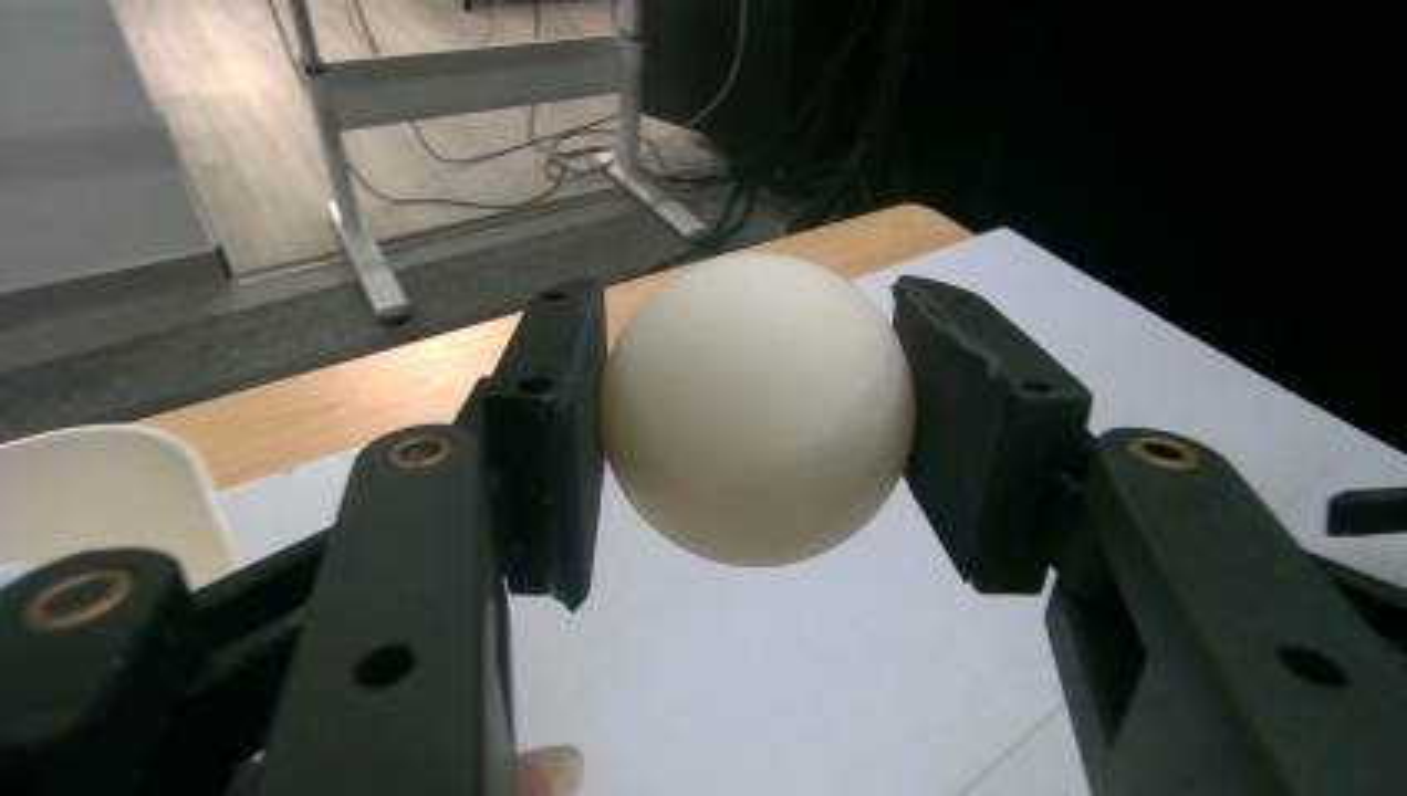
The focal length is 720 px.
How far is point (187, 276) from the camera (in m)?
1.61
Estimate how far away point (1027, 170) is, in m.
1.41
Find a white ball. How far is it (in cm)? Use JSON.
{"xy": [758, 386], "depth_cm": 9.5}
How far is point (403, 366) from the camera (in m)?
0.48
